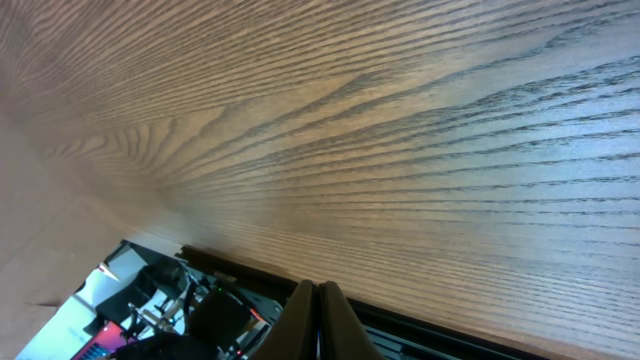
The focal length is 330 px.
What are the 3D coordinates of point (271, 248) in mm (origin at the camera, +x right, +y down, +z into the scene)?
(-46, 70, 325)

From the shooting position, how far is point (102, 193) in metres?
0.58

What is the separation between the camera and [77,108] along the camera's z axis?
365 millimetres

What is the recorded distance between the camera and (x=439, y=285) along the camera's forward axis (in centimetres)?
21.4

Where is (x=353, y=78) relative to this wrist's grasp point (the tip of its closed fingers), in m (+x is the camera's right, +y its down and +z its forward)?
(0.017, -0.080, 0.052)

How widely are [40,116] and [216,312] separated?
0.39 metres

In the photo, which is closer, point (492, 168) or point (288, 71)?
point (492, 168)

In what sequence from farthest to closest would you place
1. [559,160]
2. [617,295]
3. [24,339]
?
[24,339] → [617,295] → [559,160]

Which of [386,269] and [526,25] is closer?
[526,25]

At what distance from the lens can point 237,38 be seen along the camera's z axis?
16.9 cm

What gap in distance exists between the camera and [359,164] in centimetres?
18.1

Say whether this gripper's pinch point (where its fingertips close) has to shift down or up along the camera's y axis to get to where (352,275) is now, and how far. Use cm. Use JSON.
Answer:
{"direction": "down", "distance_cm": 4.6}

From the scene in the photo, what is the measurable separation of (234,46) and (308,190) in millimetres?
101

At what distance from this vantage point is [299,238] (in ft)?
0.91

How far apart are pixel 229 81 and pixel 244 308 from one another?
11.75 inches

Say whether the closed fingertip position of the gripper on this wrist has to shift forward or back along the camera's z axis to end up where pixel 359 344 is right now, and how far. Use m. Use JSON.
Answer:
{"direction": "back", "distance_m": 0.037}

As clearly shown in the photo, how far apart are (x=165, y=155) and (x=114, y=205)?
1.173 ft

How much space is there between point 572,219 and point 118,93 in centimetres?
33.4

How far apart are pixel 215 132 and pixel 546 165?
203 millimetres

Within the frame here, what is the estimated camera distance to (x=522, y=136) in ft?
0.41

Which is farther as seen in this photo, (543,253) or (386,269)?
(386,269)

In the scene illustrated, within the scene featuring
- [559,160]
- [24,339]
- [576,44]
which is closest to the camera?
[576,44]

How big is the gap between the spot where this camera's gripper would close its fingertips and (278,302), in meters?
0.26

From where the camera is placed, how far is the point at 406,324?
0.26 metres

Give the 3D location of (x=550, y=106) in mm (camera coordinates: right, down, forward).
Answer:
(81, -25, 112)

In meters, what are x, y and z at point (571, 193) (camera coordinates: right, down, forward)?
(0.101, 0.006, 0.127)

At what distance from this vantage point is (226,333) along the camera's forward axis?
14.70 inches
